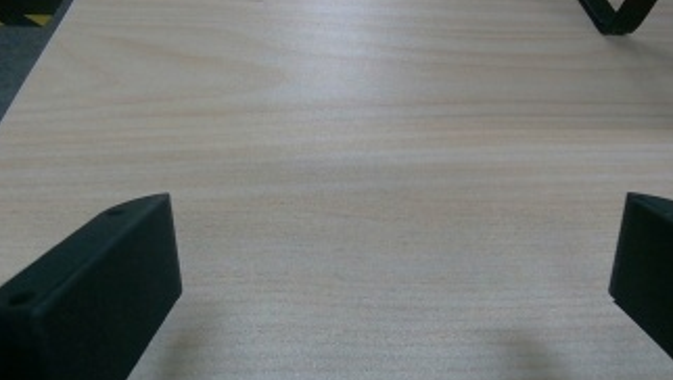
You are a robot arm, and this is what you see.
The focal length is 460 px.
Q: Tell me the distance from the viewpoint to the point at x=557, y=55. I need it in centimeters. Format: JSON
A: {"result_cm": 24.8}
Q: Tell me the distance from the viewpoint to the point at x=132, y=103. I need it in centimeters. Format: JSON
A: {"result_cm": 20.3}
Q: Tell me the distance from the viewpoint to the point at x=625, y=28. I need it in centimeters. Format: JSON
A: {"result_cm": 26.3}
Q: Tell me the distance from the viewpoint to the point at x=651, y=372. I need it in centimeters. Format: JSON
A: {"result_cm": 14.5}
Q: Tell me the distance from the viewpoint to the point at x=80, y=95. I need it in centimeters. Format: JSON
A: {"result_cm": 20.5}
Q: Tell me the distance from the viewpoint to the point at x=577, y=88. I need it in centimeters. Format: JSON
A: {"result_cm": 23.2}
